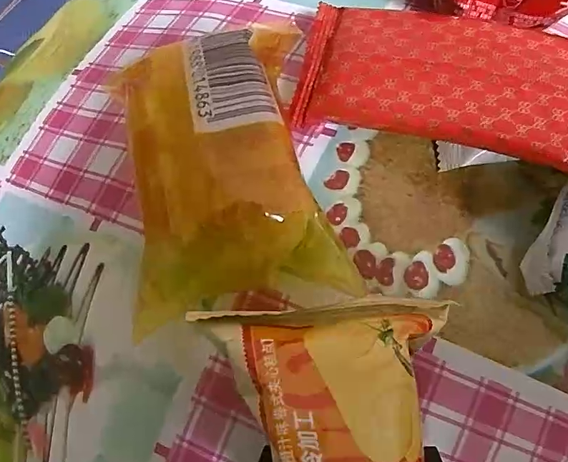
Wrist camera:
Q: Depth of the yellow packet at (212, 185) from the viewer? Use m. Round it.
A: Somewhere near 0.11 m.
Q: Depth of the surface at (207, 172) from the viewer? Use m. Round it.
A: Somewhere near 0.11 m.
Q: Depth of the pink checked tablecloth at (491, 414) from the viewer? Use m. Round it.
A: Somewhere near 0.12 m.
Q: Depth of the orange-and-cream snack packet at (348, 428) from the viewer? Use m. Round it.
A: Somewhere near 0.08 m.
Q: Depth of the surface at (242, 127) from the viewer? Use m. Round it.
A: Somewhere near 0.11 m.
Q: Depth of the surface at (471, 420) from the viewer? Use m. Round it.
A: Somewhere near 0.12 m.
